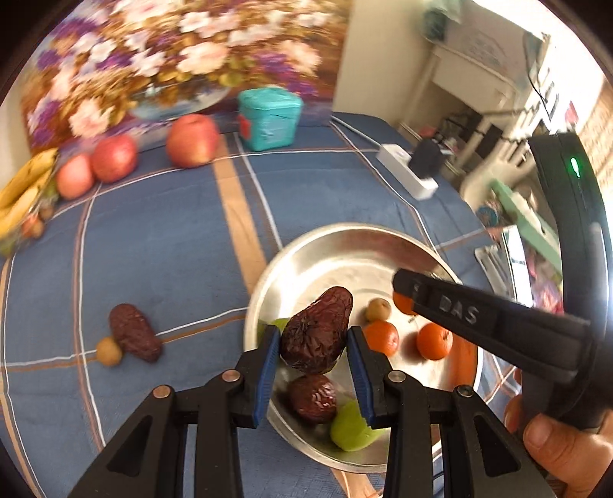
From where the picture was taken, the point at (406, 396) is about 6.4cm away.
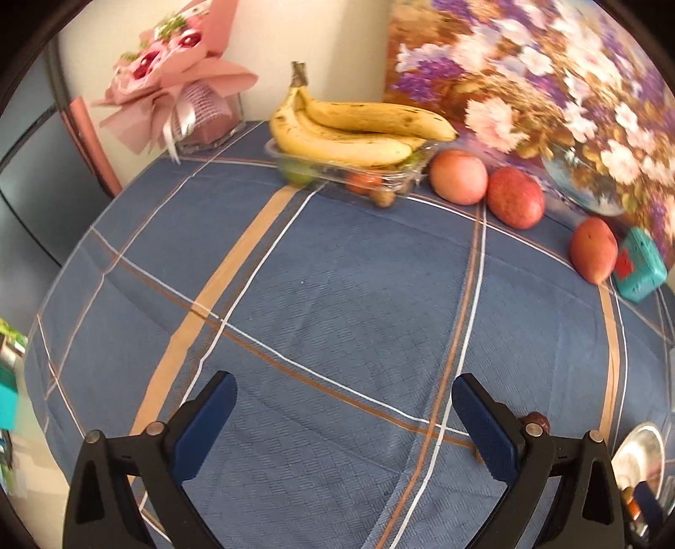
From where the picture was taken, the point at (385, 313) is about 21.1cm away.
